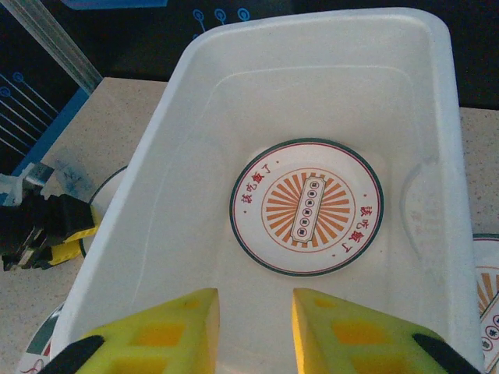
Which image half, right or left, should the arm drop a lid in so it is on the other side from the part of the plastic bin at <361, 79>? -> left
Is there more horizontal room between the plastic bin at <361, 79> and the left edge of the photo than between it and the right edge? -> yes
